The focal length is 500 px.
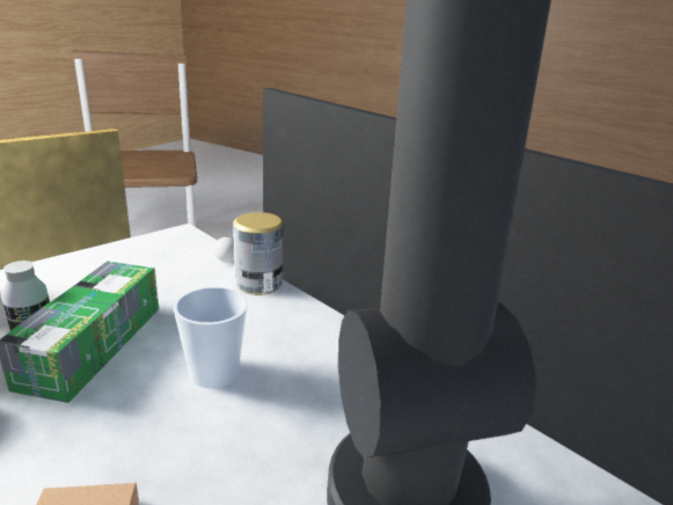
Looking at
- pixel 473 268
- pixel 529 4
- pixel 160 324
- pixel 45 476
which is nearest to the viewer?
pixel 529 4

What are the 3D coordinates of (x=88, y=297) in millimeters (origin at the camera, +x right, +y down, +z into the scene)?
(-300, 54, 612)

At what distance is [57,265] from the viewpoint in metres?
0.813

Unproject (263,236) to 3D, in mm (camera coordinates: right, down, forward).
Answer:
(-105, -22, 728)

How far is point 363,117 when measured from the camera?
0.862 metres

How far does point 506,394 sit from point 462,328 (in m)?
0.063

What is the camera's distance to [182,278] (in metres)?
0.803

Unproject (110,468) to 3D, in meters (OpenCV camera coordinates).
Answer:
(-0.211, 0.202, 0.472)

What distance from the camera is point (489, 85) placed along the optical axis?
282 millimetres

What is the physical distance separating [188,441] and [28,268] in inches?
11.25

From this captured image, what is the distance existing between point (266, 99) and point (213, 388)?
2.131 ft

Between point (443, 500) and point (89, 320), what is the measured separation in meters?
0.417

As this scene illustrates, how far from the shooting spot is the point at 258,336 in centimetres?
67.6

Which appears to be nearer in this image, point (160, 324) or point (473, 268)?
point (473, 268)

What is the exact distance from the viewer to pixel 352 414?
0.395 metres

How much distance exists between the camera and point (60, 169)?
1.092 meters

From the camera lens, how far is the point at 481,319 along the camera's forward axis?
341mm

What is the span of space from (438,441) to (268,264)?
1.459 ft

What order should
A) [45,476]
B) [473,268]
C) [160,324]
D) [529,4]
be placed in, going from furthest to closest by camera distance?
[160,324]
[45,476]
[473,268]
[529,4]

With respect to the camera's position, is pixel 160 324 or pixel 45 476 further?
pixel 160 324

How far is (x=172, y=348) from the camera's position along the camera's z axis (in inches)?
25.24

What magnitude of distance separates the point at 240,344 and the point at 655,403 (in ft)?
1.737
